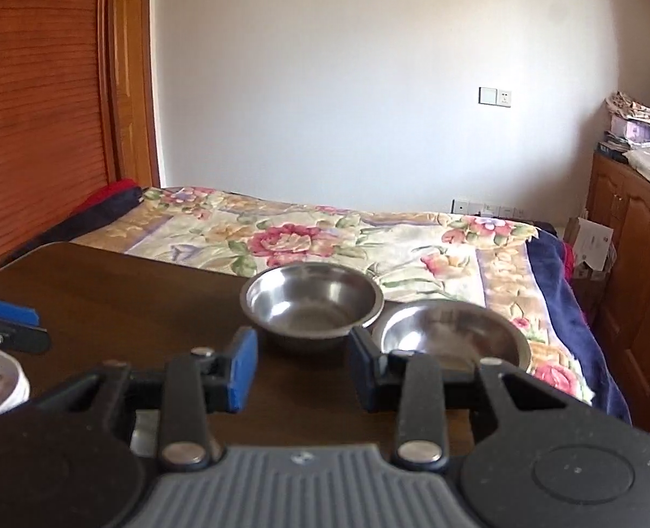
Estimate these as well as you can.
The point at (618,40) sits 142 cm from the camera.
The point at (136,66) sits 196 cm from the camera.
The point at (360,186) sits 215 cm from the camera.
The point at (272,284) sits 41 cm from the camera.
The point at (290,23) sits 184 cm from the camera.
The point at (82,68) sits 106 cm from the camera.
